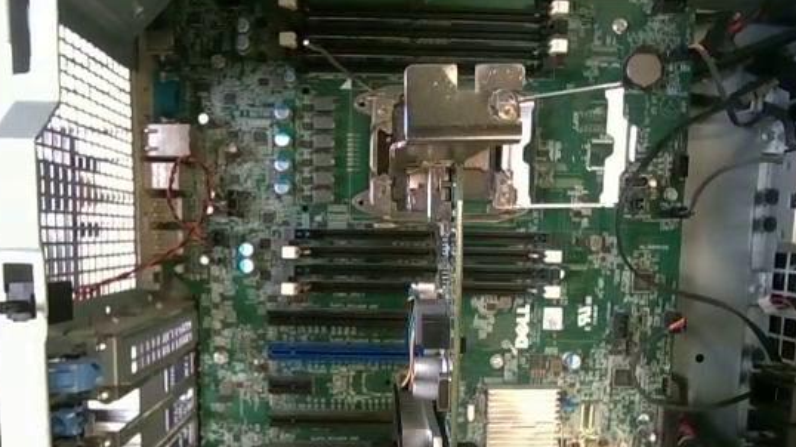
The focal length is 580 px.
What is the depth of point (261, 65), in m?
0.329
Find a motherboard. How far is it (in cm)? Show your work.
Pixel: (318, 247)
Edge pixels: (190, 247), (678, 250)
Apparent size = √((678 - 190)² + (250 - 247)²) = 488 px
Real size ≈ 28.7 cm
Depth = focal length × real size / apparent size = 580 × 28.7 / 488 = 34.1 cm
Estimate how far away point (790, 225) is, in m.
0.259
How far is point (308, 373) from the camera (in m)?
0.350
